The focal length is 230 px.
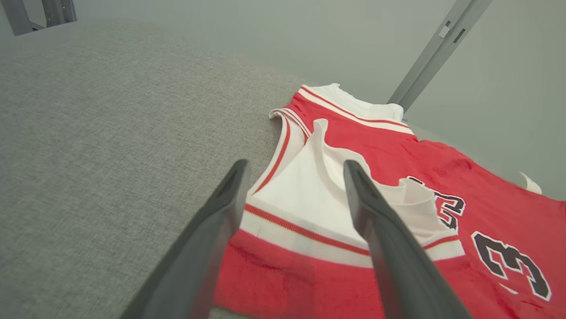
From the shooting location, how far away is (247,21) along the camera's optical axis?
22.83 inches

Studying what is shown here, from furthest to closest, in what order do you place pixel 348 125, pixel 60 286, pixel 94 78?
pixel 348 125 → pixel 94 78 → pixel 60 286

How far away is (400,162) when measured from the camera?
0.241 metres

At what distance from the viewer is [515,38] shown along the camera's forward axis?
0.485 m

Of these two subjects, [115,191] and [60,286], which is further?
[115,191]

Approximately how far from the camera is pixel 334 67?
2.065ft

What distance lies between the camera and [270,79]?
294mm

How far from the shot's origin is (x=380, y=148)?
24.6 cm

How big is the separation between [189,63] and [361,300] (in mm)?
275

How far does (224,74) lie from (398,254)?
0.259 metres

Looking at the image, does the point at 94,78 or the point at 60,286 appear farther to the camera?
the point at 94,78

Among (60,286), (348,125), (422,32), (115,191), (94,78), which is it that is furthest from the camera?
(422,32)

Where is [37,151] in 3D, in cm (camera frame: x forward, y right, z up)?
(14.2, -15.2, 0.5)

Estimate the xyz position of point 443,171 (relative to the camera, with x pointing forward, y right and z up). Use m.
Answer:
(0.251, 0.178, -0.014)

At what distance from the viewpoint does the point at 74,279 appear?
0.108 m

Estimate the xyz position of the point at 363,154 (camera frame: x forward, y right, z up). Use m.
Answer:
(0.229, 0.080, 0.005)

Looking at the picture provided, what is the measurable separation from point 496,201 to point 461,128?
507 mm

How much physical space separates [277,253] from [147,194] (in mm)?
87

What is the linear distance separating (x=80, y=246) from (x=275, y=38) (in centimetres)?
60.8

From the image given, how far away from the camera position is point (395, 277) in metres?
0.062

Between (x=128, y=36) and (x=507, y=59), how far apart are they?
765 mm

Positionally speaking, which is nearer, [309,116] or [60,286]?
[60,286]

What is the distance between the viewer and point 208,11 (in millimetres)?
576
